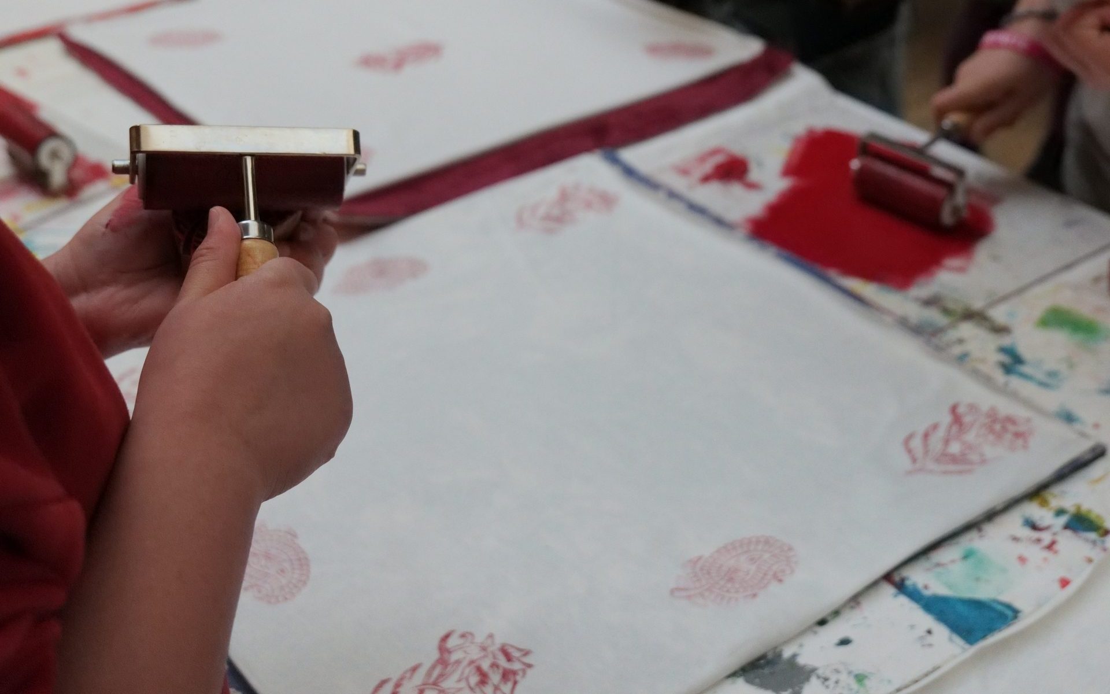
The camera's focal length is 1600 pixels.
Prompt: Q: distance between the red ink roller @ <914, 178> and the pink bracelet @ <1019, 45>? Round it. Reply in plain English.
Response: I get 16 cm.

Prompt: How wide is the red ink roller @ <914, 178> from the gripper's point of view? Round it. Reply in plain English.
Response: About 8 cm.

